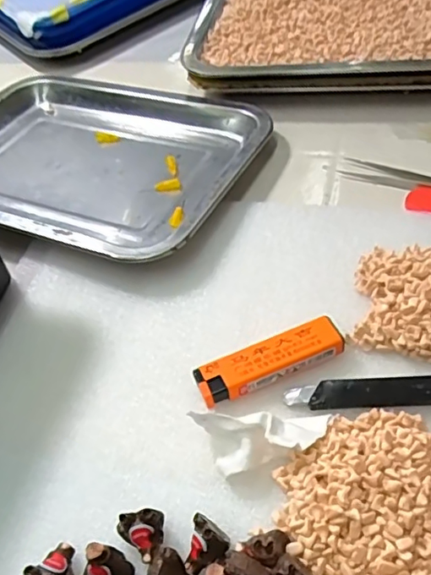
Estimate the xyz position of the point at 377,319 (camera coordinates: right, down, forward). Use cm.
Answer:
(9.0, 1.9, 30.1)

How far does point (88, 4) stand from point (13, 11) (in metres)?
0.07

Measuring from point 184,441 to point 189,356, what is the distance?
5.5cm

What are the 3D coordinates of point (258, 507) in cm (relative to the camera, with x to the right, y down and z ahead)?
(2.0, 10.3, 24.0)

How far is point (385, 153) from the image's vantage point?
0.41m

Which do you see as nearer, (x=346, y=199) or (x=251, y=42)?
(x=346, y=199)

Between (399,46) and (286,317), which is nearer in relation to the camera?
(286,317)

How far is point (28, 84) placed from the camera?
518 mm

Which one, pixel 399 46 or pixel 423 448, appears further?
pixel 399 46

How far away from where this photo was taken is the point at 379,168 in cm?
39.8

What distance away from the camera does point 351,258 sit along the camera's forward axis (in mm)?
344

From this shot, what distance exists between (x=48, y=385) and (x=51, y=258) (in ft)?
0.33

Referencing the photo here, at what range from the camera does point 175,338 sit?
320mm

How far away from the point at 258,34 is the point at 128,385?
337 mm

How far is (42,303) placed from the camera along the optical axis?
352 mm

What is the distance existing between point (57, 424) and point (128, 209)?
0.563 ft

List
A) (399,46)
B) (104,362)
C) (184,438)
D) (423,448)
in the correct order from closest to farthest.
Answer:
(423,448) < (184,438) < (104,362) < (399,46)

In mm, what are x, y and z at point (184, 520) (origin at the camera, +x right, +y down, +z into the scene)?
(-15, 110, 242)

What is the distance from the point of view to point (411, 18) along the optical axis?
1.553 feet

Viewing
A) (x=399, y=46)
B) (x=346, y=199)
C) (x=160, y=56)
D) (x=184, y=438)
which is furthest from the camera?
(x=160, y=56)

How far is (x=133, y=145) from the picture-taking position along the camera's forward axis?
1.495ft

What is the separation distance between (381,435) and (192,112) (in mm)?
316

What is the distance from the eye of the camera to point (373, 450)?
0.24 metres
